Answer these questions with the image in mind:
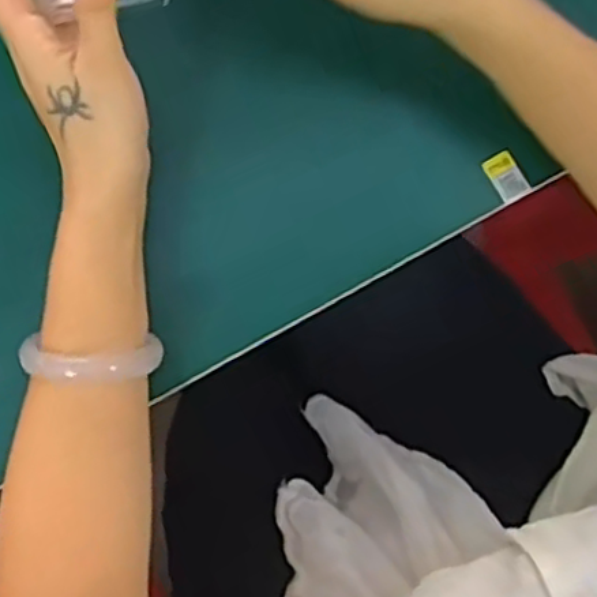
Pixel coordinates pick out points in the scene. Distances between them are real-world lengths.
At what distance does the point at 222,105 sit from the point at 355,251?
4.40 inches

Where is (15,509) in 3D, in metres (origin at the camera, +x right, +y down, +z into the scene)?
(-0.120, 0.087, 0.354)

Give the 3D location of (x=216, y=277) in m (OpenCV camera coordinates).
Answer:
(-0.048, -0.013, 0.477)

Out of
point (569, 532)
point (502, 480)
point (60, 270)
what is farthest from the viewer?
point (502, 480)

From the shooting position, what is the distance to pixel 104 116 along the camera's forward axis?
1.161 ft

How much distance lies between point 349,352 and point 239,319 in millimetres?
129

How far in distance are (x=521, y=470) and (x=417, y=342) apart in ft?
0.325

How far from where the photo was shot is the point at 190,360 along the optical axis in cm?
48.2

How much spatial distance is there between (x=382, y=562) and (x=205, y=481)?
167 millimetres

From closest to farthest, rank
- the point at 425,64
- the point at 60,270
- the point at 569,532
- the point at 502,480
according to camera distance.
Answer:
the point at 569,532, the point at 60,270, the point at 425,64, the point at 502,480

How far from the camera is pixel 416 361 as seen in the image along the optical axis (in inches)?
22.65

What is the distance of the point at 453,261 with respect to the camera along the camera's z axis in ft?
1.823

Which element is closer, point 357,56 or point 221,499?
point 357,56

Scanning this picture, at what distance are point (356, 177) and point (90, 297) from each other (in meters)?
0.171

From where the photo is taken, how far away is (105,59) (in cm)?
34.8

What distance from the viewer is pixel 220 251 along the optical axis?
1.557 feet

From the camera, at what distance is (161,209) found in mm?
462

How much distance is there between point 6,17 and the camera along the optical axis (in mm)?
350

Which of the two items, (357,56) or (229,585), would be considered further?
(229,585)

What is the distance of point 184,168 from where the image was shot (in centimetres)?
46.1

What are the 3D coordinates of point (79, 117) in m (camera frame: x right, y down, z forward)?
(-0.098, -0.080, 0.352)

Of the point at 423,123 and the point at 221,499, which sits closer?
the point at 423,123
